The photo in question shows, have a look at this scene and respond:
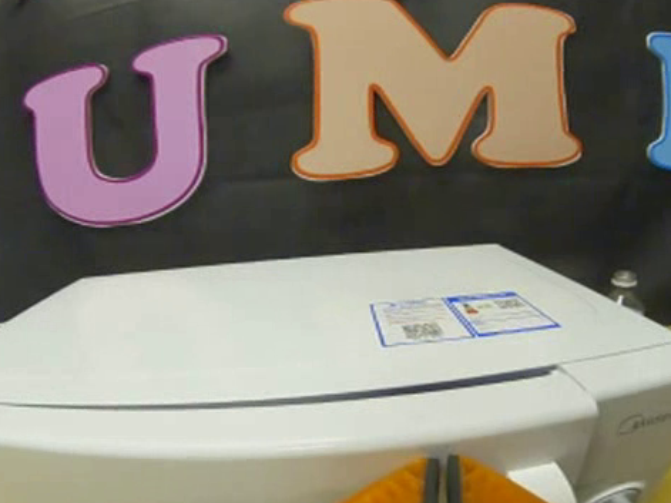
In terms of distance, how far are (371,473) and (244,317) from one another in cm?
13.0

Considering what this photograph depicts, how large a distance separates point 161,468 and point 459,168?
0.492 meters

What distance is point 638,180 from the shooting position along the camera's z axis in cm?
53.8

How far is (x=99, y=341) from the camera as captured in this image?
0.225 meters

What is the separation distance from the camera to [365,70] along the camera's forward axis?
499mm

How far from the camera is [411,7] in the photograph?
48.3cm

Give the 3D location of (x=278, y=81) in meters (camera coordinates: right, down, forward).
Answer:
(-0.076, -0.227, 0.505)

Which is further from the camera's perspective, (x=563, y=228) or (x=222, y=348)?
(x=563, y=228)

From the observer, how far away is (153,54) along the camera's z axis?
0.488 m

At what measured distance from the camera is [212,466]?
134mm

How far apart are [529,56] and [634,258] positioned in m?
0.371

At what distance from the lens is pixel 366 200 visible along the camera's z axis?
1.788ft

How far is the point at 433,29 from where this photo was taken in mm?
490

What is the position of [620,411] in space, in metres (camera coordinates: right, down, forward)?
(0.110, 0.071, 0.143)

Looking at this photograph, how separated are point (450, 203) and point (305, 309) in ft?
1.147

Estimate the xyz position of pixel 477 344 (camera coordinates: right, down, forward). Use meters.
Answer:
(0.062, 0.046, 0.189)

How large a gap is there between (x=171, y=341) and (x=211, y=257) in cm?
35.1

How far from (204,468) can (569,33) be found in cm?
63.8

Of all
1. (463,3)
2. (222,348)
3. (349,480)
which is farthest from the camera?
(463,3)

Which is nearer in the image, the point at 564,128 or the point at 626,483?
the point at 626,483

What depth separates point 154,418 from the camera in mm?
151

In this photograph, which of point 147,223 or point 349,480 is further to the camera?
point 147,223

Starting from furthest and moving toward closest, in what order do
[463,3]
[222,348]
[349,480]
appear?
[463,3] > [222,348] > [349,480]
